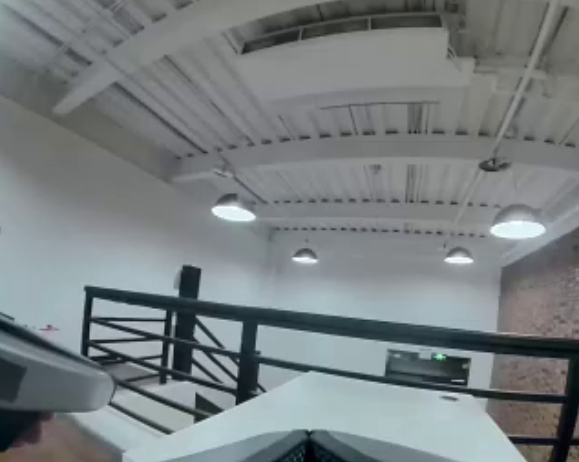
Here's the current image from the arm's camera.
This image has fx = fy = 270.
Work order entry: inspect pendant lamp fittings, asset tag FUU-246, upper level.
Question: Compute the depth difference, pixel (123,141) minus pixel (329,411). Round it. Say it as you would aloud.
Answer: three hundred two centimetres

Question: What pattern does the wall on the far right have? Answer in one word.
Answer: Brick

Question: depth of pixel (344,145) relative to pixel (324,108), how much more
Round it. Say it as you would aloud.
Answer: eighty-four centimetres

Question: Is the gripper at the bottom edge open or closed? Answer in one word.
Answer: Closed

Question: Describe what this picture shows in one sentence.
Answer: A white tabletop stands in front of a dark metal railing in a room with a high white ceiling and hanging dome lamps.

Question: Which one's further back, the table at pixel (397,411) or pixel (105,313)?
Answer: pixel (105,313)

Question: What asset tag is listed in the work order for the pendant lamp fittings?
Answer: The asset tag listed is FUU-246.

